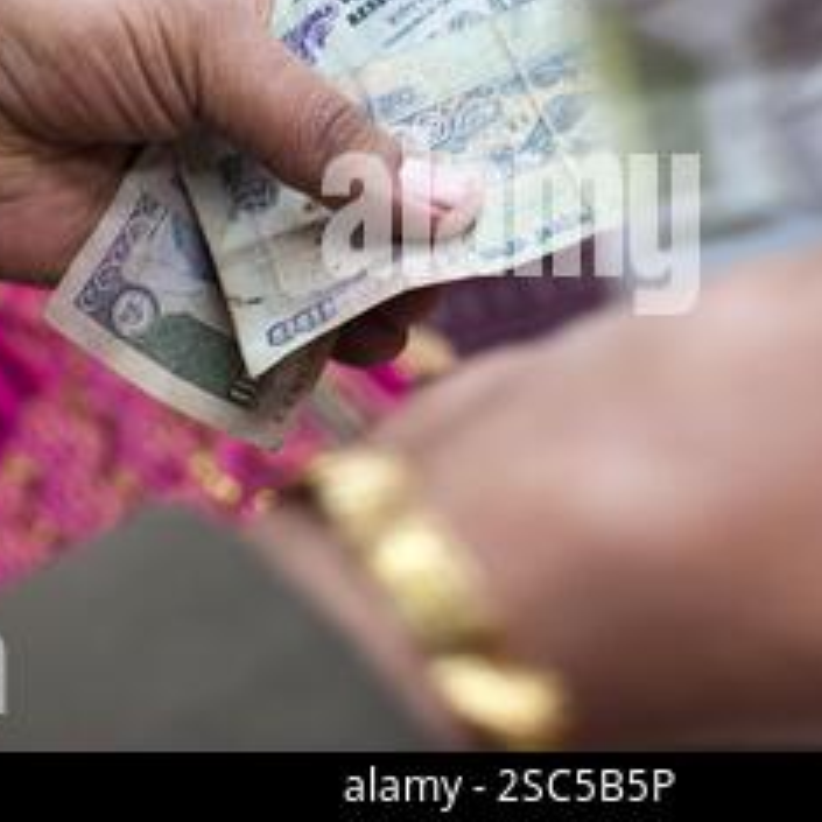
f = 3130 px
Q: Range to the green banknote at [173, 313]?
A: 0.70 m
